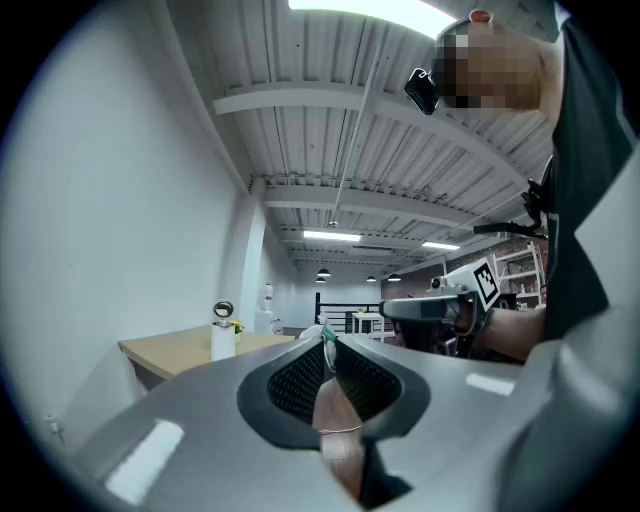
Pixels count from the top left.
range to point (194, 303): 1.24 m
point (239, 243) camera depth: 1.94 m
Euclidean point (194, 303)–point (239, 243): 0.97 m
